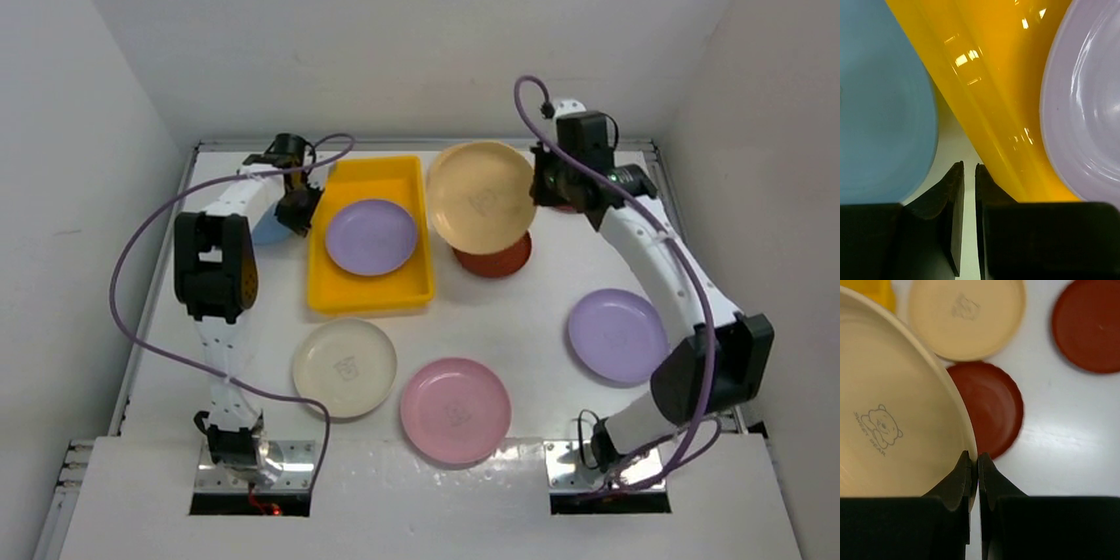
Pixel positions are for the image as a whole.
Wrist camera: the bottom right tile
More than 20 centimetres between the camera and the tan plate at (871, 409)?
no

Tell me how far it is between the tan plate at (871, 409) and the dark red plate at (990, 405). I need it in centimeters. Roughly is fine. Say it as you would aloud.
twenty-four centimetres

At what distance from the camera does pixel (1019, 411) appear? I need it in centimeters. Roughly is fine. Say it as you would aloud.
thirty-eight centimetres

